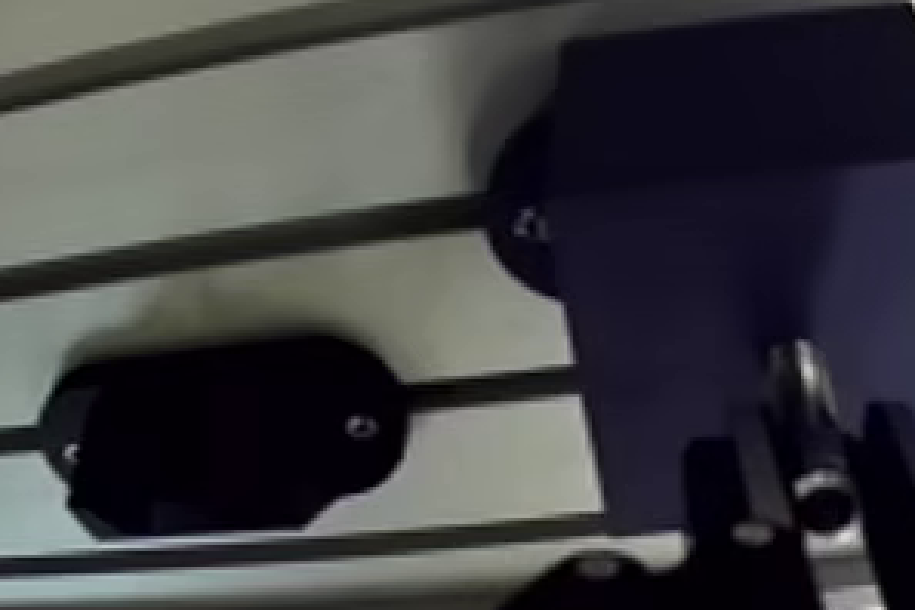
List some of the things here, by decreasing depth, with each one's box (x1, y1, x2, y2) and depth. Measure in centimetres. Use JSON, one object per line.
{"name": "black plastic part", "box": [37, 336, 410, 539], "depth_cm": 28.2}
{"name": "black plastic part", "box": [484, 102, 558, 299], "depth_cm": 25.5}

